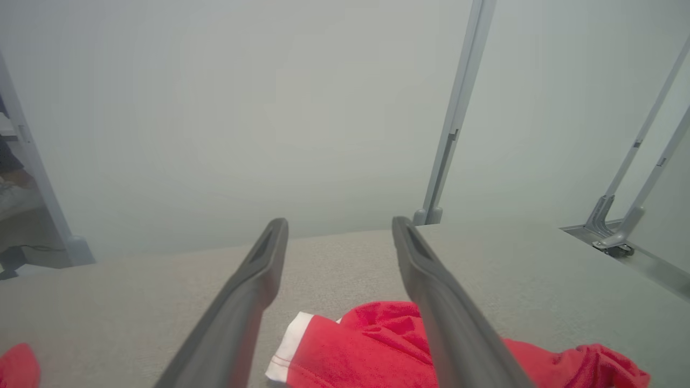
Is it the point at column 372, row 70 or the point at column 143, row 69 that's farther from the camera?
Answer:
Checking the point at column 372, row 70 against the point at column 143, row 69, the farther from the camera turns out to be the point at column 372, row 70.
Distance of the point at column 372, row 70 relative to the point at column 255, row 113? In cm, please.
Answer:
The straight-line distance between the point at column 255, row 113 and the point at column 372, row 70 is 29.9 cm.
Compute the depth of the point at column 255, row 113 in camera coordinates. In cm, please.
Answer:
The camera sees the point at column 255, row 113 at a depth of 60.9 cm.
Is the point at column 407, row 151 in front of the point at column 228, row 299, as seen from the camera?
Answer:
no
